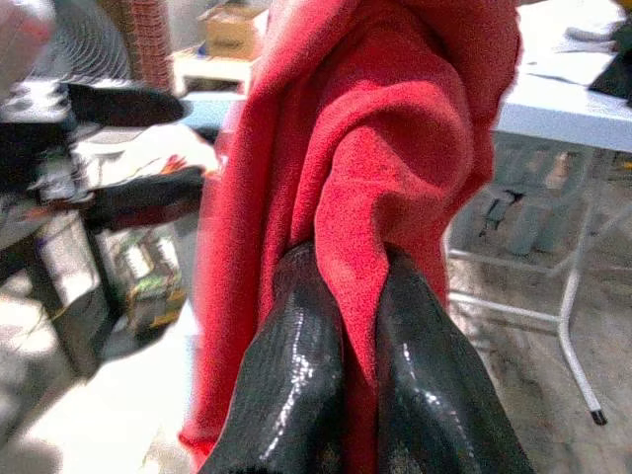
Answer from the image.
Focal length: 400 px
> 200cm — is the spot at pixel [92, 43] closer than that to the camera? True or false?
True.
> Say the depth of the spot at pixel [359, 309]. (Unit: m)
0.065m.
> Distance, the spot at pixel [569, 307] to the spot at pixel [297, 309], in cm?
115.8cm.
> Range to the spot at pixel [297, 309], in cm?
6.3cm.
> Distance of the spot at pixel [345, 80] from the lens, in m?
0.086m.
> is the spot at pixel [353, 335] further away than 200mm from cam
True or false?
False.
